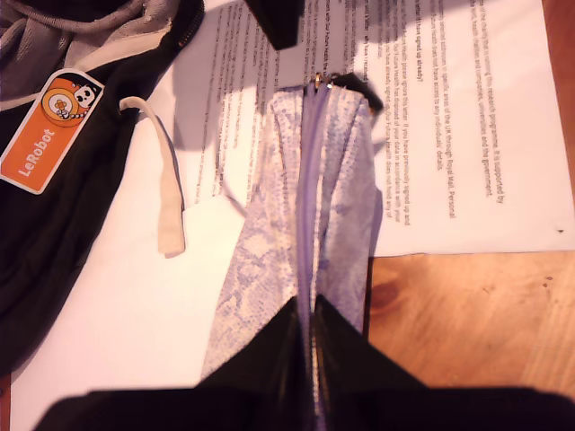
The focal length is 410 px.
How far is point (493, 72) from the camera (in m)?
0.211
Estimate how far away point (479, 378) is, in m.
0.174
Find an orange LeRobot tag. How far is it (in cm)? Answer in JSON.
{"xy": [49, 130], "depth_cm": 31.3}
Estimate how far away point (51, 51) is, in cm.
32.4
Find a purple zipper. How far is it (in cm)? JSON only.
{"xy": [310, 180], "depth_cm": 13.4}
